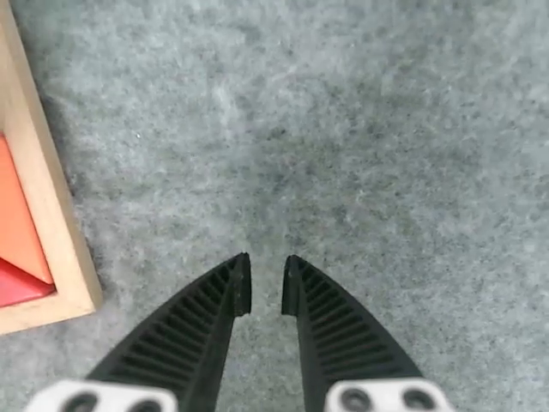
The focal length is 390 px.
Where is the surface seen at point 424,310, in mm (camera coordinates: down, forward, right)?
(39, 145, 53)

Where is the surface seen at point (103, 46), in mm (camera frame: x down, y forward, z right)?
(-53, 128, -59)

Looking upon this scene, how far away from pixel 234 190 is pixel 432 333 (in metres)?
0.091

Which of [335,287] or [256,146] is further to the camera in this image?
[256,146]

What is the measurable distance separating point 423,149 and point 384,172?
0.015 metres

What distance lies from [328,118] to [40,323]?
12.0 centimetres

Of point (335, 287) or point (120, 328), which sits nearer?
point (335, 287)

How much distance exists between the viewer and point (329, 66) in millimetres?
130

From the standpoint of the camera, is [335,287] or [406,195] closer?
[335,287]

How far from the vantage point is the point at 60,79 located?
0.423 feet

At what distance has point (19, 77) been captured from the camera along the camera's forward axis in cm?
11.9

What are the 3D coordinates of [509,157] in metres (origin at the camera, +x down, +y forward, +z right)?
(-0.017, 0.137, 0.080)

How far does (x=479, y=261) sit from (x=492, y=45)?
7.5 centimetres

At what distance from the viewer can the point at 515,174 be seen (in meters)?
0.138

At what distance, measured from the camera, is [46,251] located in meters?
0.127

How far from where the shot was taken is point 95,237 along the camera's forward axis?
136 millimetres

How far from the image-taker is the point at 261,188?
0.135 meters

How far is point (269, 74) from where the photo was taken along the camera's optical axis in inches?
5.09

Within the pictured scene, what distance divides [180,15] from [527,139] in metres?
0.126

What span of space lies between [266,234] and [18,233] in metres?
0.081

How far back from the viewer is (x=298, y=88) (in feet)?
0.427
